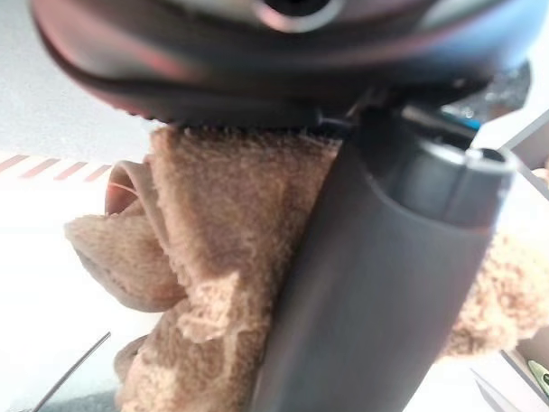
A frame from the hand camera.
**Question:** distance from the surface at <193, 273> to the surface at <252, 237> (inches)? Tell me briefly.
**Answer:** 0.8 in or so.

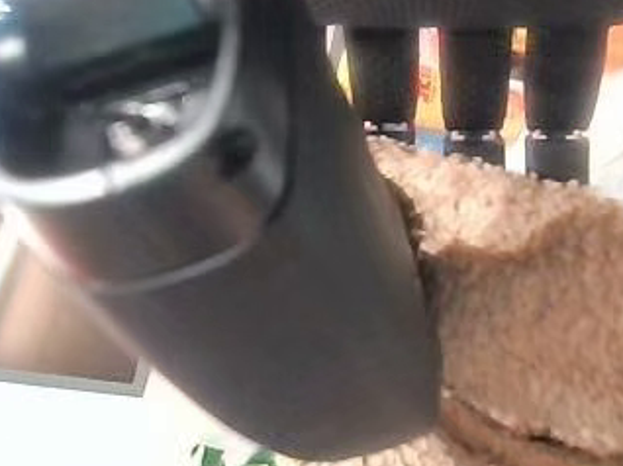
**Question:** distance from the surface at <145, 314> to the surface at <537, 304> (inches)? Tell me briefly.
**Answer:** 2.1 in or so.

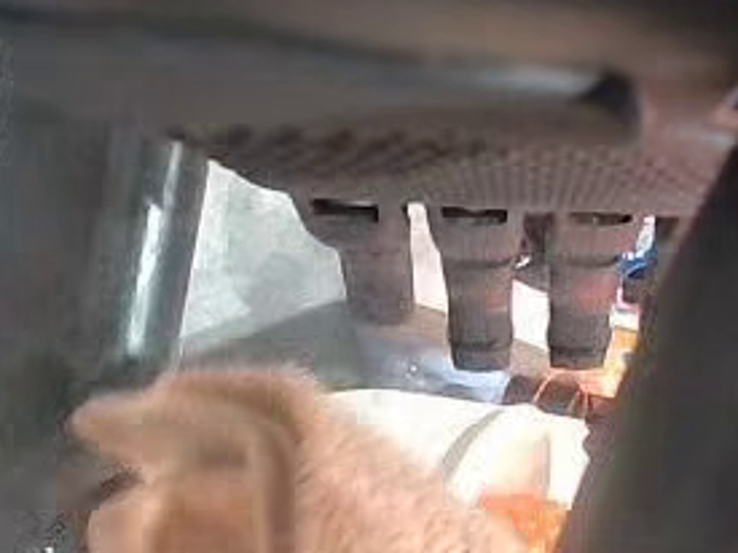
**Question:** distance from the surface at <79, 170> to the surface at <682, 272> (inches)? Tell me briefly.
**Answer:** 10.0 in or so.

